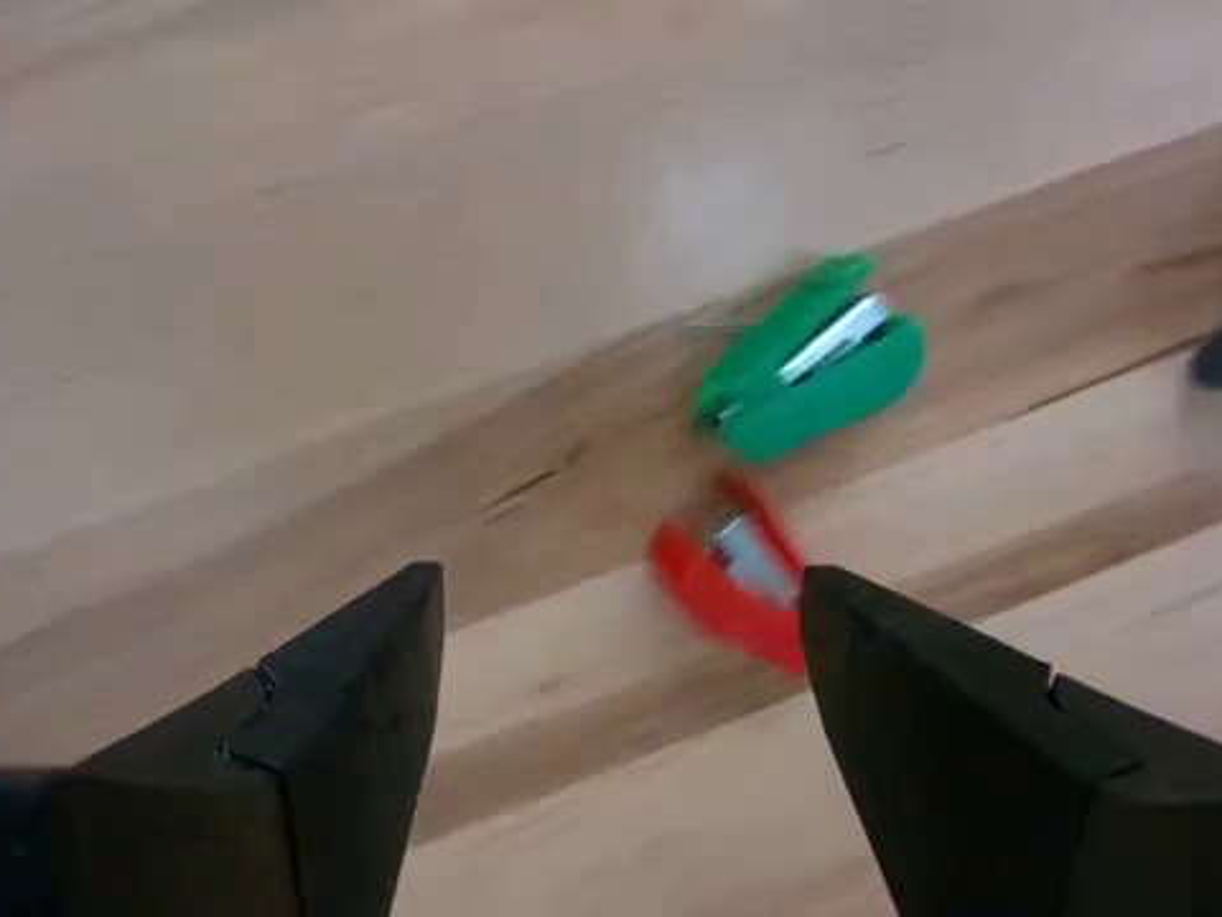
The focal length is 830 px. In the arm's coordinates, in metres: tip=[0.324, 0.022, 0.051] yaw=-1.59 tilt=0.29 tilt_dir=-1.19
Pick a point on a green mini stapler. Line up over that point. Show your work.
Green mini stapler: pixel (821, 368)
Spot straight below the gripper: (531, 507)
Error right in the image ≈ 0.046 m
Error up in the image ≈ 0.028 m
Image right, in the arm's axes = (cos(yaw), sin(yaw)) = (cos(-1.59), sin(-1.59)) = (-0.019, -1.000)
Image up, in the arm's axes = (-sin(yaw), cos(yaw)) = (1.000, -0.019)
Move = error right × image right + error up × image up = 0.046 × (-0.019, -1.000) + 0.028 × (1.000, -0.019) = (0.027, -0.047) m
Target = tip + move = (0.324, 0.022) + (0.027, -0.047) = (0.351, -0.025) m
Length of the move = √(0.027² + (-0.047)²) = 0.054 m
Lined up before moving (within 0.02 m)? 0.054 ≥ 0.02, so no
